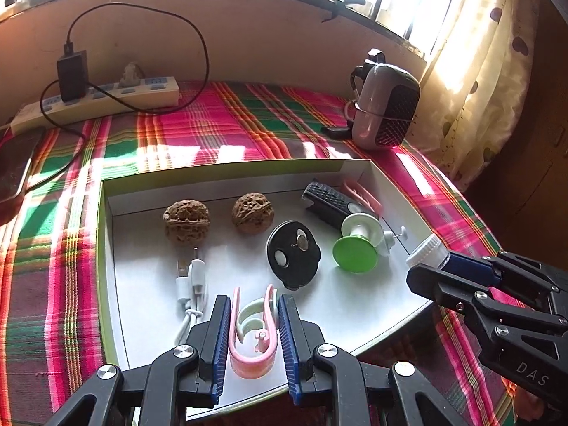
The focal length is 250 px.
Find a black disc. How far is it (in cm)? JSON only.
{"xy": [293, 256], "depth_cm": 15.5}
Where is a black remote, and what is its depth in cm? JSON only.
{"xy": [330, 205], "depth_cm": 18.9}
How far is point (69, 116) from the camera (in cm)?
24.1
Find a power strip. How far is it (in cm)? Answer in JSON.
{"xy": [97, 100], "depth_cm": 25.1}
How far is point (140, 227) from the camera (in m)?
0.17
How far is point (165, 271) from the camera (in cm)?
15.2
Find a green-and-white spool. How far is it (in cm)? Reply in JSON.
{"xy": [357, 248], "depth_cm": 16.2}
